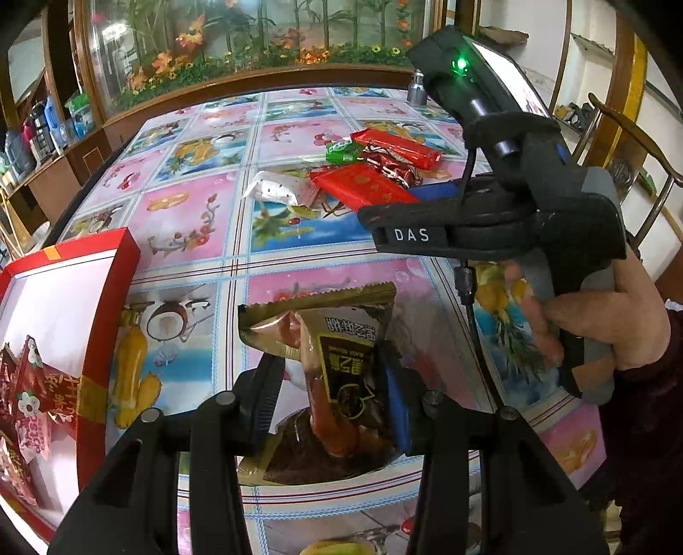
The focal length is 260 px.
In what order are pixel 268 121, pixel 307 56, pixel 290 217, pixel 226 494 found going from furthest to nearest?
pixel 307 56 → pixel 268 121 → pixel 290 217 → pixel 226 494

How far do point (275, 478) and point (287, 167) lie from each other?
0.271 m

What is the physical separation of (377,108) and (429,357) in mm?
458

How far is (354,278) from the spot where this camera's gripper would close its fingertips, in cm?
6.0

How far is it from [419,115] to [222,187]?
39.1 cm

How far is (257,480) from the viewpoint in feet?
0.238

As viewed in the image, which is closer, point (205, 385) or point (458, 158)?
point (205, 385)

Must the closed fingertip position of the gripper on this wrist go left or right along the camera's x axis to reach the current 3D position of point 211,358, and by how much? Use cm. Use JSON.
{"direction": "left", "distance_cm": 6.9}

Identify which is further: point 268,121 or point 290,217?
point 268,121

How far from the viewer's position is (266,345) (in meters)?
0.100

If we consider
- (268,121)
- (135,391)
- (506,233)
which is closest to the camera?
(506,233)

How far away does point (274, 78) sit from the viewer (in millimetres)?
945

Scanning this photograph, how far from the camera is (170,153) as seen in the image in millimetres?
318

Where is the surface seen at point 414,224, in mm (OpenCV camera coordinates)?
(38, -24, 110)

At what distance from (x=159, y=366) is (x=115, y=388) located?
0.041 meters

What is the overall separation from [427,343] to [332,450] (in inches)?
3.64

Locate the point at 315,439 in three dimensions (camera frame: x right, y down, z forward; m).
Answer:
(-0.005, 0.055, 0.079)

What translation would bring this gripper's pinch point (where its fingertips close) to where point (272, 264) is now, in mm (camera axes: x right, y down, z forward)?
(-39, -46, 53)

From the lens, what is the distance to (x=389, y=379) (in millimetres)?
88

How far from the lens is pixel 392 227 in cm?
12.2

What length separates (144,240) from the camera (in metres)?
0.202

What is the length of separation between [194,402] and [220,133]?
38.8 centimetres

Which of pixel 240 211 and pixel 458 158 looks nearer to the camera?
pixel 240 211

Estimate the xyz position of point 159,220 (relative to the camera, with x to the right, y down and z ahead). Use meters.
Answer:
(-0.167, -0.059, 0.218)

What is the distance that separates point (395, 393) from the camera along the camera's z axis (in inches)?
3.21

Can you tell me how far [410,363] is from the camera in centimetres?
13.9

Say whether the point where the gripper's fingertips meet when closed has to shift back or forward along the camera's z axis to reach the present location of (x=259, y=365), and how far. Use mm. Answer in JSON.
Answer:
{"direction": "back", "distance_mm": 35}
